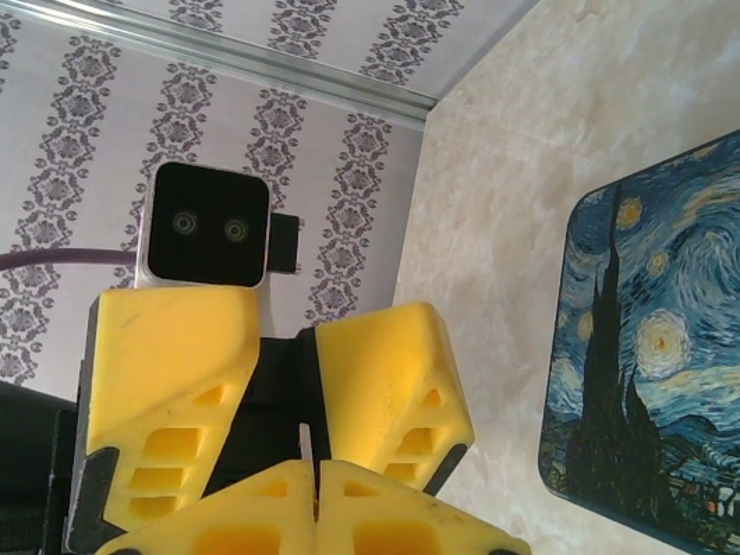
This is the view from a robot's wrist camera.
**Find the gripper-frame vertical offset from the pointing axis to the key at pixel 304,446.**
down: 4.8 cm

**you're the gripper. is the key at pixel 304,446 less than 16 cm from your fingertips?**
yes

